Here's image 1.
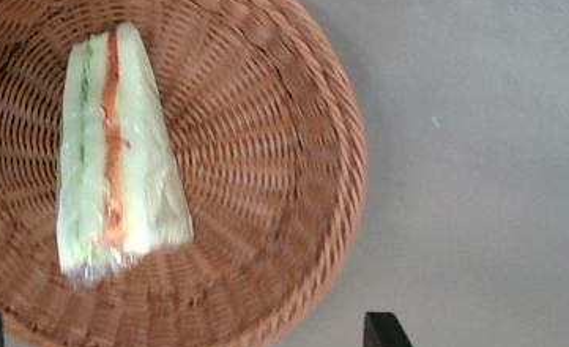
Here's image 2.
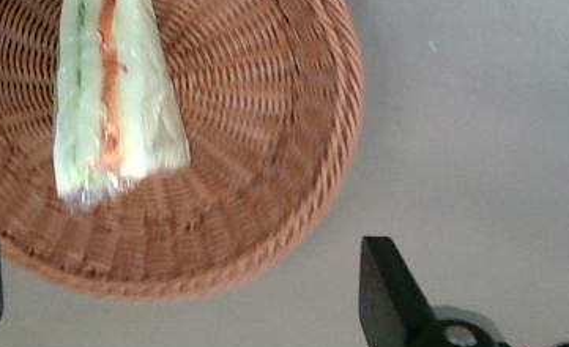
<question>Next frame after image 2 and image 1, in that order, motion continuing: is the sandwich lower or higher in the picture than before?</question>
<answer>lower</answer>
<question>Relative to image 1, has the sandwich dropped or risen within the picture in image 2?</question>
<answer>risen</answer>
